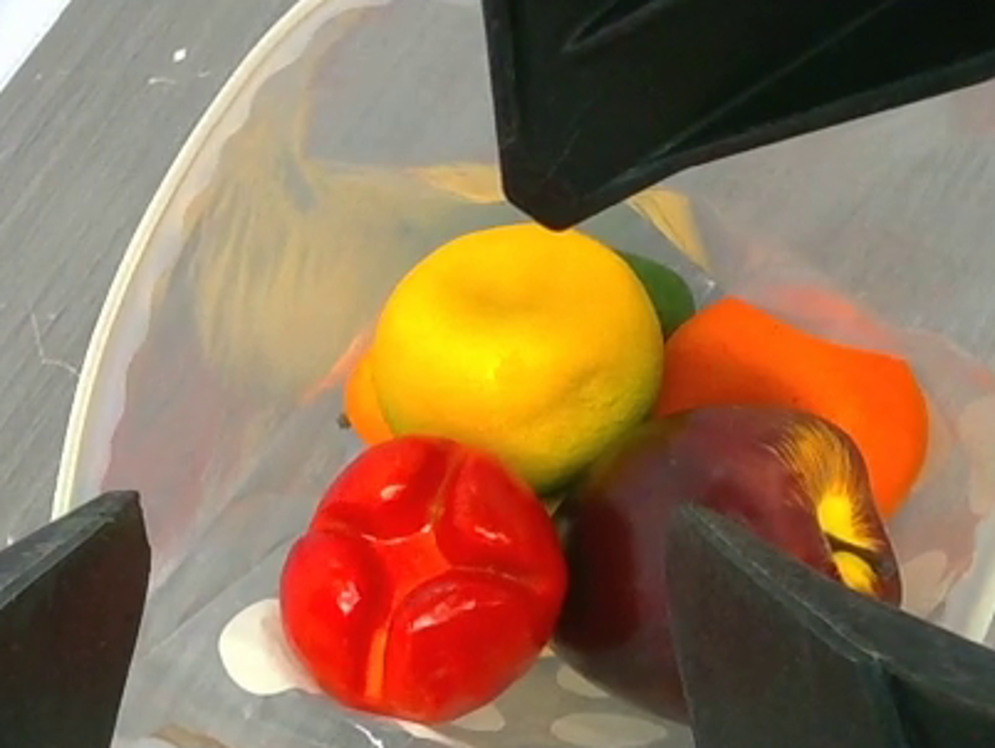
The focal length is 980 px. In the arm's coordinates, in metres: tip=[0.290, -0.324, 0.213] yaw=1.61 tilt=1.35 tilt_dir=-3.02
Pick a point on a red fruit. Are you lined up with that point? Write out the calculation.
Red fruit: pixel (422, 570)
Going straight down, the gripper lands at: (510, 608)
Error right in the picture ~ -0.018 m
Error up in the picture ~ 0.009 m
Picture right, in the arm's axes = (cos(yaw), sin(yaw)) = (cos(1.61), sin(1.61)) = (-0.039, 0.999)
Picture up, in the arm's axes = (-sin(yaw), cos(yaw)) = (-0.999, -0.039)
Move = error right * picture right + error up * picture up = -0.018 * (-0.039, 0.999) + 0.009 * (-0.999, -0.039) = (-0.008, -0.018) m
Goal = tip + move = (0.290, -0.324) + (-0.008, -0.018) = (0.282, -0.342) m
Length of the move = sqrt((-0.008)**2 + (-0.018)**2) = 0.01970 m
Lined up (within 0.02 m)? 0.01970 < 0.02, so yes
